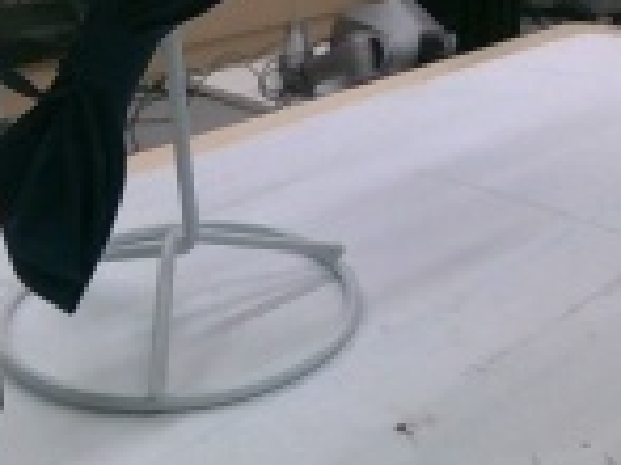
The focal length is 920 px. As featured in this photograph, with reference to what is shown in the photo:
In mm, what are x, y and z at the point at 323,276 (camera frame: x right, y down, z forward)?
(5, 18, 368)

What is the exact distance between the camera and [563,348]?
1.026 feet

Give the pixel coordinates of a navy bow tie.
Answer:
(133,61)

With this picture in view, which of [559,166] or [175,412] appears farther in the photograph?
[559,166]

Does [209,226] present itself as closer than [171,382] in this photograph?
No

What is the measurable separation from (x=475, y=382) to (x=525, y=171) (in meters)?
0.190

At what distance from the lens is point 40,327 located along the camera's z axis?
1.107 feet

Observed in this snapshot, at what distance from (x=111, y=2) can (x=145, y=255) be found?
0.629 feet

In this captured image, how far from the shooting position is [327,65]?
2.608 m

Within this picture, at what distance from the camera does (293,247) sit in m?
0.386

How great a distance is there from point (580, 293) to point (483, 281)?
0.118 ft

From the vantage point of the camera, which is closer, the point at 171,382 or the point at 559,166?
the point at 171,382

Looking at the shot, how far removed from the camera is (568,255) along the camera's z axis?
0.376 meters

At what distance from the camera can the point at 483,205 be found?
42.6 cm

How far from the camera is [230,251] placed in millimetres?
390

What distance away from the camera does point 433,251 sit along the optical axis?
0.383 meters

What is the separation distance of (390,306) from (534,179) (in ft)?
0.479

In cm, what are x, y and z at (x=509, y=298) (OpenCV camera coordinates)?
(7.4, 2.4, 34.6)
